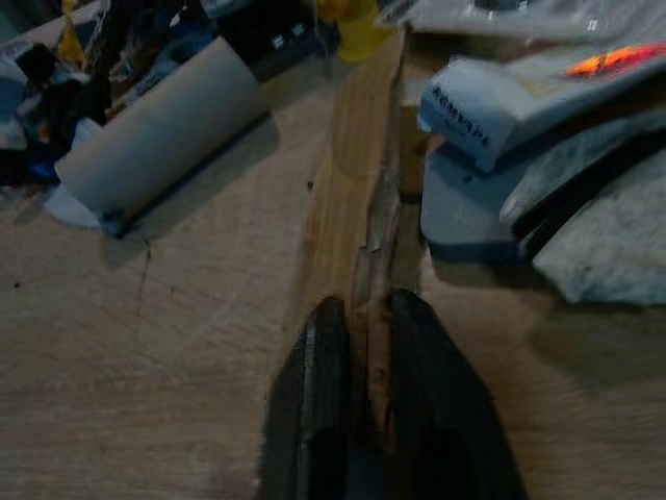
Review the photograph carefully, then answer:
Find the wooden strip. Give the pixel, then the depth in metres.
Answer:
(359,188), 0.131 metres

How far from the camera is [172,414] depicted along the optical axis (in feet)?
0.486

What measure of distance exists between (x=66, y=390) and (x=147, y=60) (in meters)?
0.221

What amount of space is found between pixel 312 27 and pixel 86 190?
15.4 centimetres

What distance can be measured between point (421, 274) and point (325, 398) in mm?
82

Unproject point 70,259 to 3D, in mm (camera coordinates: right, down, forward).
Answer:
(-143, 8, 229)

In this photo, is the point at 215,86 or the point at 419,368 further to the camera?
the point at 215,86

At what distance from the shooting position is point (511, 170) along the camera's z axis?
0.460ft

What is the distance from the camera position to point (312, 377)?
0.075 m

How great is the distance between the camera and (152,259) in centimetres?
20.3

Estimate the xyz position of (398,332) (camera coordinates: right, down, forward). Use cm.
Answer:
(1.4, 1.8, 8.9)

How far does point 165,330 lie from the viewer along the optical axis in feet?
0.567

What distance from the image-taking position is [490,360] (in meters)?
0.122

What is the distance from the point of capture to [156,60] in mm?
282

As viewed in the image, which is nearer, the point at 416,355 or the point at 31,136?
the point at 416,355

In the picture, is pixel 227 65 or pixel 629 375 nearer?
pixel 629 375

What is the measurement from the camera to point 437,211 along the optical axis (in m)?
0.143

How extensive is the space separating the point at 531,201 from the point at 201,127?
0.545 ft
